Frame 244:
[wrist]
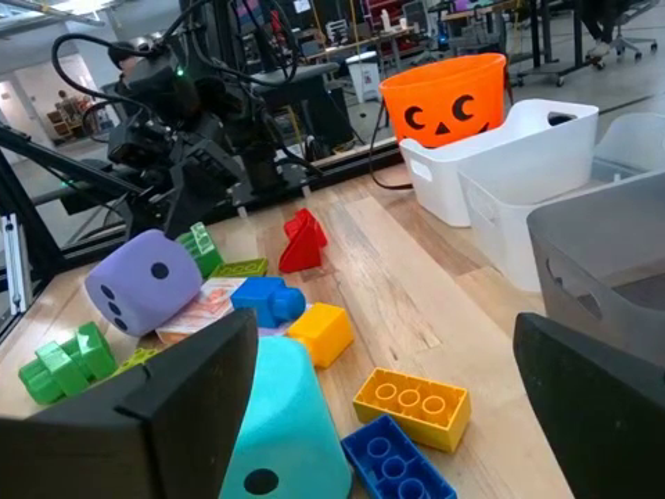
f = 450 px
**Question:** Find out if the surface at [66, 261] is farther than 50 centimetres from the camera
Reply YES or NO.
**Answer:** YES

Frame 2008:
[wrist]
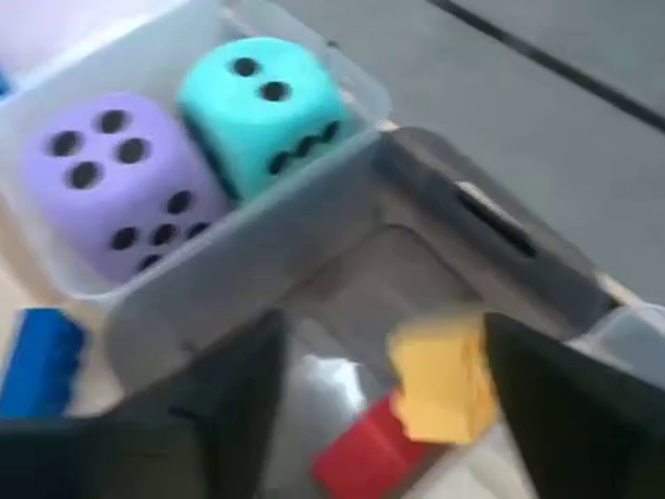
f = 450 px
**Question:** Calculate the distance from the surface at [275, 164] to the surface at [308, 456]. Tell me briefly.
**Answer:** ~16.0 centimetres

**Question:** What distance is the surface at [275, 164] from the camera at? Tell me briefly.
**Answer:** Close to 25.6 centimetres.

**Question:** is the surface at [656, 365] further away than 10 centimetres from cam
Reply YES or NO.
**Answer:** YES

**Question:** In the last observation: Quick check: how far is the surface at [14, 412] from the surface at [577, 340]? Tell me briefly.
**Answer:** Straight line: 28.1 centimetres.

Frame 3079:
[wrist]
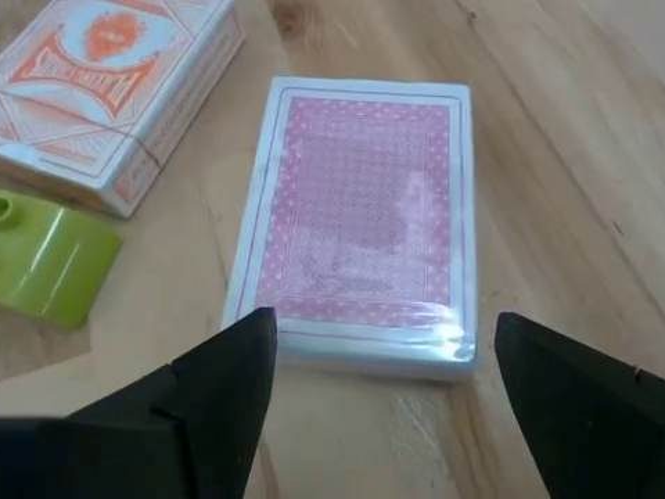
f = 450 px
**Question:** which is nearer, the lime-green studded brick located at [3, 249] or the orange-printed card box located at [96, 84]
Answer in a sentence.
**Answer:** The lime-green studded brick is closer to the camera.

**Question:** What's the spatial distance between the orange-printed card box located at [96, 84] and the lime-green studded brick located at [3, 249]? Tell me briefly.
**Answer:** About 6.3 centimetres, straight-line.

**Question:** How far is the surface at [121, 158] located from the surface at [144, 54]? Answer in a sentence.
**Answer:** It comes to 4.3 centimetres.

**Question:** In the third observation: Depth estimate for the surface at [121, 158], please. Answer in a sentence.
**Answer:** The depth is 14.3 centimetres.

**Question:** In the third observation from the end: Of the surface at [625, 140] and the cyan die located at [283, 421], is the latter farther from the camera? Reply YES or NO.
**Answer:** NO

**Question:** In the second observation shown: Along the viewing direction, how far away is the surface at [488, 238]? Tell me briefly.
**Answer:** 25.8 centimetres or so.

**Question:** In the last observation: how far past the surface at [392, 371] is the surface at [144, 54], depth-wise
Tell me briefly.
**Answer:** Roughly 3.9 centimetres farther from the camera.

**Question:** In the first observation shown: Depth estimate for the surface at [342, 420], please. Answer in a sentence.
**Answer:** I'd estimate 29.9 centimetres.

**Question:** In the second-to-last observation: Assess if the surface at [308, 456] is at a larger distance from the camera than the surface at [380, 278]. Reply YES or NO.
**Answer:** NO

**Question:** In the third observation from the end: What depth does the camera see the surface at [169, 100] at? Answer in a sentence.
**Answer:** The camera is 50.9 centimetres from the surface at [169, 100].

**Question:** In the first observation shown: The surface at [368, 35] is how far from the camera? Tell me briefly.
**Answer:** Approximately 446.6 centimetres.

